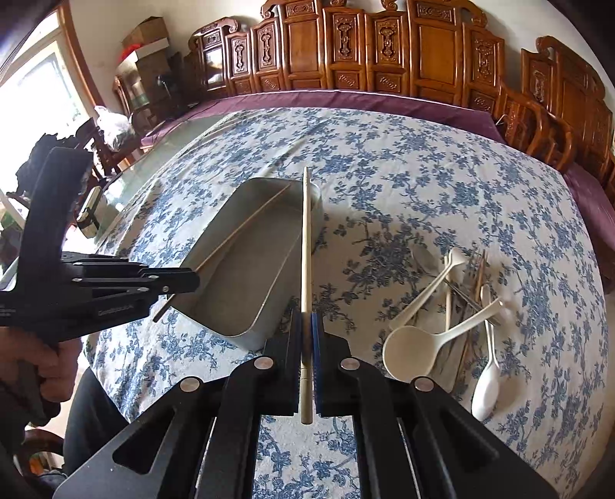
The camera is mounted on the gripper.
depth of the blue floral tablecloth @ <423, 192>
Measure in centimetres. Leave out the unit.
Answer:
32.7
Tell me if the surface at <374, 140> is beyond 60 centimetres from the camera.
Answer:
No
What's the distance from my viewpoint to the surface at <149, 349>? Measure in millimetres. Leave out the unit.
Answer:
247
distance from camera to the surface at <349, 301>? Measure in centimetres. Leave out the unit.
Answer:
25.0
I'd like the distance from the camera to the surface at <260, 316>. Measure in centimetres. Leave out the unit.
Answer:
19.9
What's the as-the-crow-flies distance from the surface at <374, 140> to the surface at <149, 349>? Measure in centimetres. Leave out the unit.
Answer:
53.7
